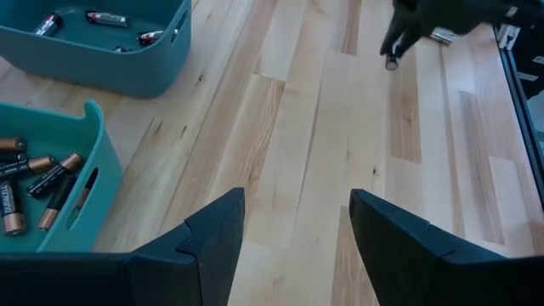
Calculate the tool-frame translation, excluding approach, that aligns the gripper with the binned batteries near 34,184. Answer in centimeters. Left: 22.2cm, down: 5.0cm
